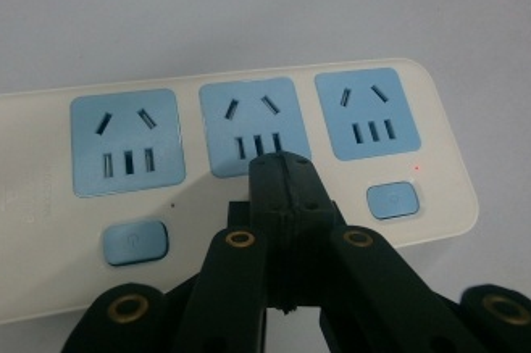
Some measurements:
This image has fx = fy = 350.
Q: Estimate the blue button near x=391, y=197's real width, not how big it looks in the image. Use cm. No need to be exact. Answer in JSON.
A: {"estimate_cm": 1}
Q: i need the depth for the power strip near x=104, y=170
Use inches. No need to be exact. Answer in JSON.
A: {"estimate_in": 4}
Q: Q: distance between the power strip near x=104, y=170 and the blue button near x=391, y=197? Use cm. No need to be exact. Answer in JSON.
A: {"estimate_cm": 9}
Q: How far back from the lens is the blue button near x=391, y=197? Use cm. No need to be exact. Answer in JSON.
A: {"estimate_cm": 12}
